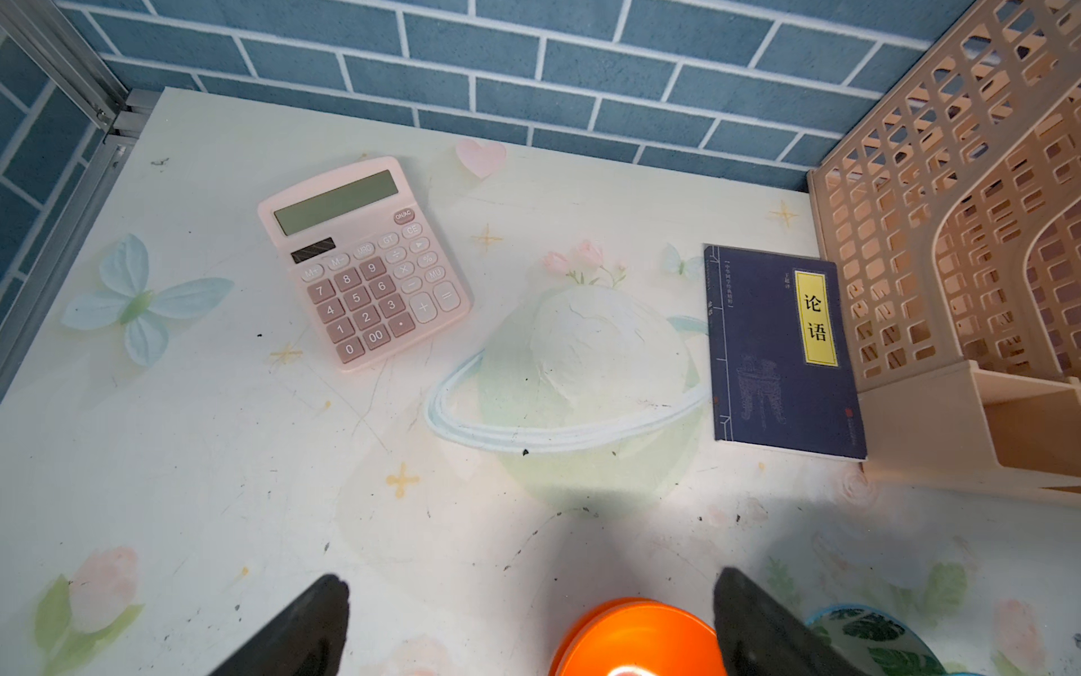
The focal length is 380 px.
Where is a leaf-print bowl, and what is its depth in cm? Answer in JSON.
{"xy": [884, 649], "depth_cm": 24.8}
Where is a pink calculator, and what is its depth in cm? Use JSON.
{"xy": [366, 259], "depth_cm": 30.8}
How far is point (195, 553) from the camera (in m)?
0.251
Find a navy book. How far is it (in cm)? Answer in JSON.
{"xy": [786, 402], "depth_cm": 33.4}
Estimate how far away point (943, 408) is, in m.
0.270
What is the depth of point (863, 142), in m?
0.364
